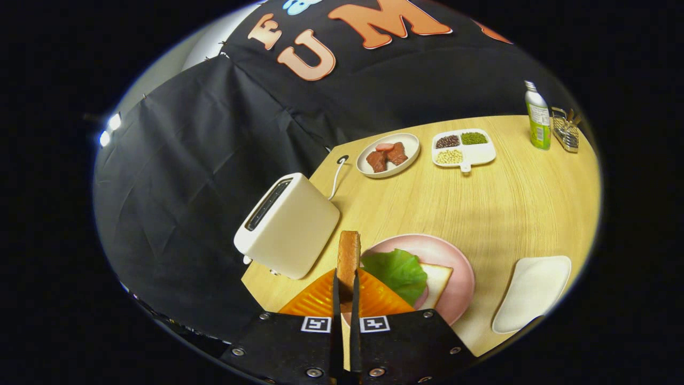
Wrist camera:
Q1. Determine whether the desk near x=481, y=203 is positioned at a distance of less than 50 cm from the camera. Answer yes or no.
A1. Yes.

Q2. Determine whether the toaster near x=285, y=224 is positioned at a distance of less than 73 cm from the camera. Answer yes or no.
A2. Yes.

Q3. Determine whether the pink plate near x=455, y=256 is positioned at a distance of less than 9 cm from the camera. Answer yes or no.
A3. No.

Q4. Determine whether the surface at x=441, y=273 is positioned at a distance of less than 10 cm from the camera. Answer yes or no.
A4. No.

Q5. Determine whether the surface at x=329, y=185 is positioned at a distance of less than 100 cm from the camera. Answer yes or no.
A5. Yes.

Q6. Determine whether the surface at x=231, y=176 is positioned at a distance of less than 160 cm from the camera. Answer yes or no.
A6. Yes.

